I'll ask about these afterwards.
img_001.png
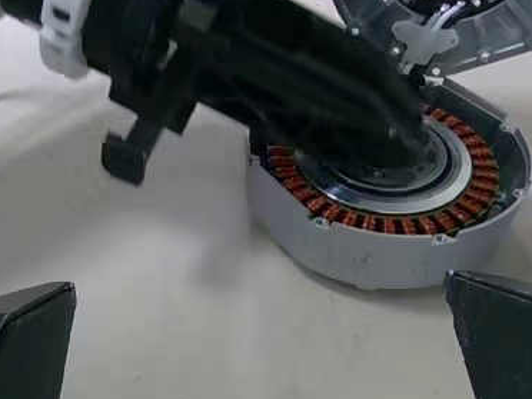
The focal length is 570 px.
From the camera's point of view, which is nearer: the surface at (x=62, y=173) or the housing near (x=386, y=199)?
the housing near (x=386, y=199)
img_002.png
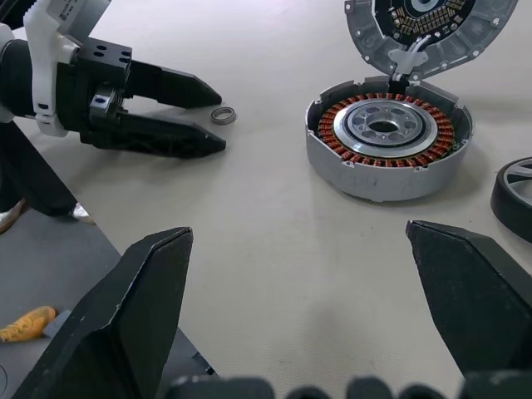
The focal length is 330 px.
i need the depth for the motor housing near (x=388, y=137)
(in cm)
19 cm
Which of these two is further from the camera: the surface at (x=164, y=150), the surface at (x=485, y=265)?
the surface at (x=164, y=150)
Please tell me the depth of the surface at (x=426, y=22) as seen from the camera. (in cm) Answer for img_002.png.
20 cm
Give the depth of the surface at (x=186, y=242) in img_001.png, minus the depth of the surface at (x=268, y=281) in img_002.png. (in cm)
4 cm
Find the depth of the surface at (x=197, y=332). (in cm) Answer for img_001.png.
17 cm
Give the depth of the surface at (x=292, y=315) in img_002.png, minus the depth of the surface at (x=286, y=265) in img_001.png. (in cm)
-4 cm
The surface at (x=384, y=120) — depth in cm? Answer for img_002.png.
20 cm
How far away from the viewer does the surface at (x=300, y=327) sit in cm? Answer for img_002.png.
14 cm
